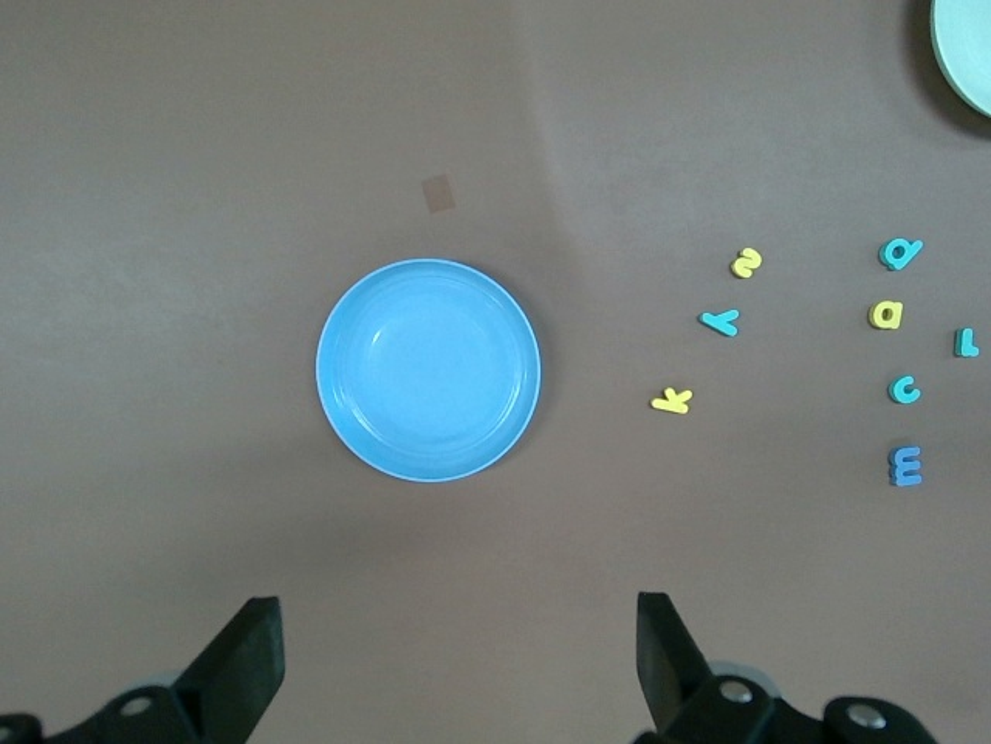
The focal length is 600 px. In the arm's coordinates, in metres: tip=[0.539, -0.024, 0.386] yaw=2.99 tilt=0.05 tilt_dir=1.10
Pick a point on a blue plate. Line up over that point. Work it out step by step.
Blue plate: pixel (431, 368)
Going straight down, the gripper lands at: (496, 387)
Gap right in the picture ≈ -0.060 m
Gap up in the picture ≈ 0.019 m
Picture right, in the arm's axes = (cos(yaw), sin(yaw)) = (cos(2.99), sin(2.99)) = (-0.989, 0.151)
Picture up, in the arm's axes = (-sin(yaw), cos(yaw)) = (-0.151, -0.989)
Move = gap right * picture right + gap up * picture up = -0.060 * (-0.989, 0.151) + 0.019 * (-0.151, -0.989) = (0.056, -0.028) m
Goal = tip + move = (0.539, -0.024) + (0.056, -0.028) = (0.595, -0.052) m
Length of the move = sqrt(0.056^2 + (-0.028)^2) = 0.063 m
Lined up already (within 0.02 m)? 0.063 >= 0.02, so no
